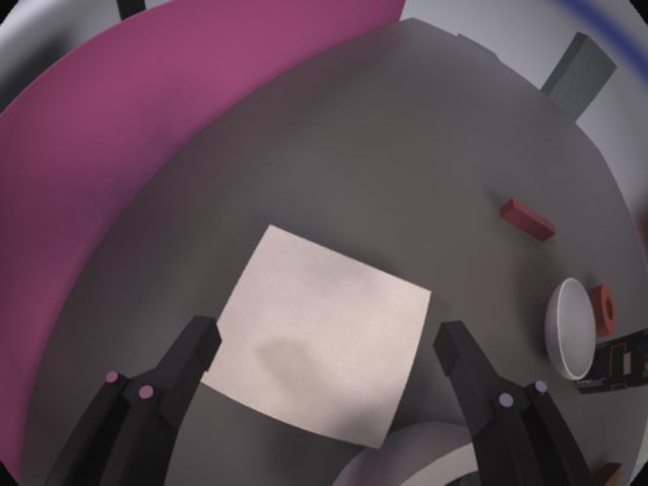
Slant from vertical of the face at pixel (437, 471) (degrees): 90 deg
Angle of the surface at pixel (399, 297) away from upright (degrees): 90 deg
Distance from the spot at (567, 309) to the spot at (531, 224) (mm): 96 millimeters
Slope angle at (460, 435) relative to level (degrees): 90 deg
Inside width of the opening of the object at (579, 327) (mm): 86 millimeters
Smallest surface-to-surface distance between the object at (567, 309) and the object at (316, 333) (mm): 120 millimeters
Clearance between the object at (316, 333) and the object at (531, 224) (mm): 132 millimeters
